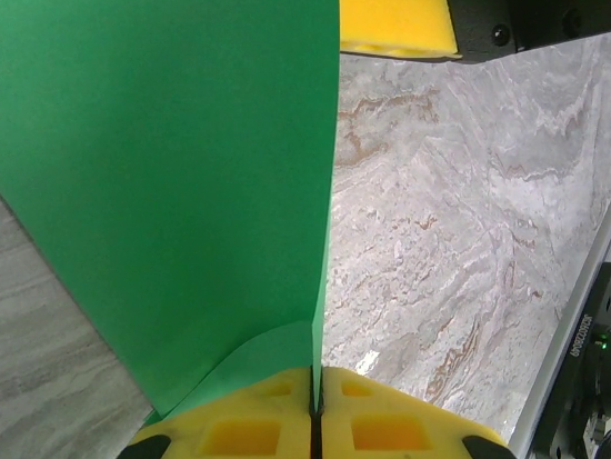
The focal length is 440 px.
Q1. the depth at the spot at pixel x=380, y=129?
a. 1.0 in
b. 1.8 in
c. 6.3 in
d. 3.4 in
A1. c. 6.3 in

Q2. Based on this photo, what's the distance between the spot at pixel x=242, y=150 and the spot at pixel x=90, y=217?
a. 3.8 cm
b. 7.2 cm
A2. a. 3.8 cm

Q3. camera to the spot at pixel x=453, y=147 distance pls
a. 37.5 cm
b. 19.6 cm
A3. b. 19.6 cm

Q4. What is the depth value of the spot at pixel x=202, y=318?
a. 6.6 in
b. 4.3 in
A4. b. 4.3 in

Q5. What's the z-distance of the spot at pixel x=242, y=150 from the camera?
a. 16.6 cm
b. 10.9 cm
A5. b. 10.9 cm

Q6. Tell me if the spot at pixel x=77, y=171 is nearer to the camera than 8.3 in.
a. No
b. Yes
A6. b. Yes

